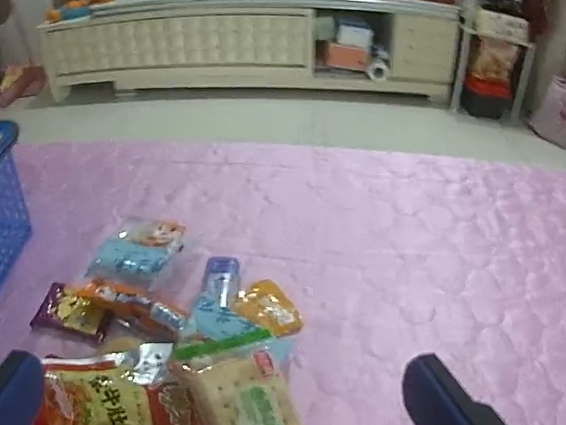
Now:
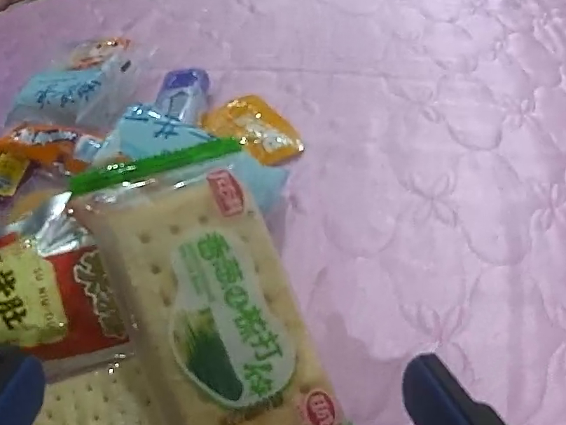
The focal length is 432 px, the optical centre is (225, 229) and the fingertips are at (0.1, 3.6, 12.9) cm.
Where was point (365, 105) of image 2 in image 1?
[345, 291]
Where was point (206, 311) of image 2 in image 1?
out of view
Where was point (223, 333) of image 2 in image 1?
out of view
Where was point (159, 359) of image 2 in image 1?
out of view
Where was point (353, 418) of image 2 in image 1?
out of view
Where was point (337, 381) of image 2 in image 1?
out of view
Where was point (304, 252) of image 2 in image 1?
[301, 391]
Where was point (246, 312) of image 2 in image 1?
out of view
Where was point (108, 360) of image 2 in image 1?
out of view
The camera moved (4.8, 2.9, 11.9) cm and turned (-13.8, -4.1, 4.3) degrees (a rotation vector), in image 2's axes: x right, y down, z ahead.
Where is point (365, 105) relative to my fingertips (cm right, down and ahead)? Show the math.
Same point in image 1: (345, 291)
Lens distortion: too large to triangulate
Depth: about 22.6 cm
Right of the camera: about 7.8 cm
Down from the camera: about -7.0 cm
Offset = (right, down, depth) - fingertips = (7.8, -7.0, 22.6) - (0.1, 3.6, 12.9) = (7.7, -10.6, 9.7) cm
Between the fingers? no
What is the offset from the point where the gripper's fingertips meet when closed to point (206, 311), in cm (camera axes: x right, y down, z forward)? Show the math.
Same point in image 1: out of view, so can't triangulate
Depth: about 14.4 cm
Right of the camera = (x - centre x) * depth / focal length = (206 - 225) * 14.4 / 432 = -0.6 cm
Down from the camera = (y - centre y) * depth / focal length = (311 - 229) * 14.4 / 432 = 2.7 cm
Offset = (right, down, depth) - fingertips = (-0.6, 2.7, 14.4) - (0.1, 3.6, 12.9) = (-0.7, -0.9, 1.5) cm
Between the fingers? no
